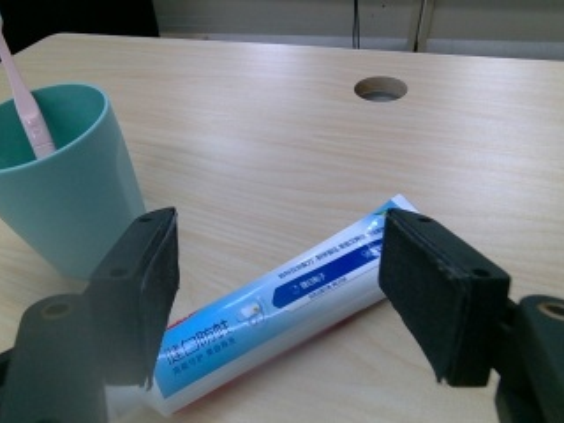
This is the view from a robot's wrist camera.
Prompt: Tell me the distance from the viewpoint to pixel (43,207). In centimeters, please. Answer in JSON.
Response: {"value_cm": 18.4}

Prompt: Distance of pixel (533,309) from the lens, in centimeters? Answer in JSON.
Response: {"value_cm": 6.9}

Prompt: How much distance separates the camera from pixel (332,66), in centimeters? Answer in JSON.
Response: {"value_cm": 42.1}

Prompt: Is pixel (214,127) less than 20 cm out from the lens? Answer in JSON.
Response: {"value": false}

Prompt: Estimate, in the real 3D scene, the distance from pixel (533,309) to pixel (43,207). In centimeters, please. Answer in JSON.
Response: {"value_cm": 20.2}

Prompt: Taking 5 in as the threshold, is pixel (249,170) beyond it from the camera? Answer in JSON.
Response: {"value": true}

